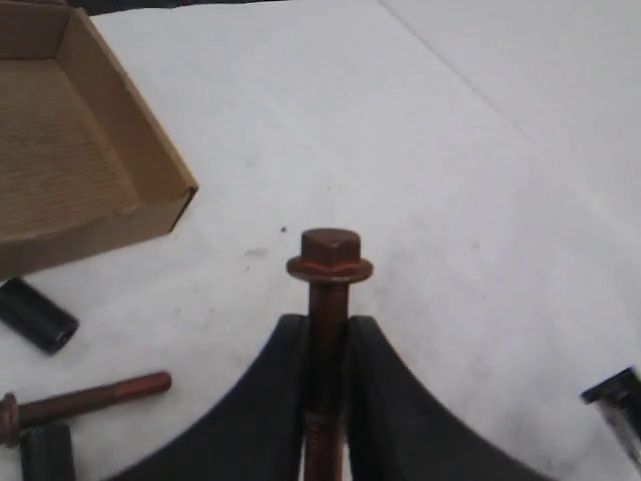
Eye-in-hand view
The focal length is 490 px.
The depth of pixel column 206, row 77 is 43.1cm.
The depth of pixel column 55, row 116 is 31.7cm.
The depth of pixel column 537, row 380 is 40.1cm.
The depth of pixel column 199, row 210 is 33.1cm.
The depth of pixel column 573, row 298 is 51.5cm.
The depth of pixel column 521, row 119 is 67.3cm.
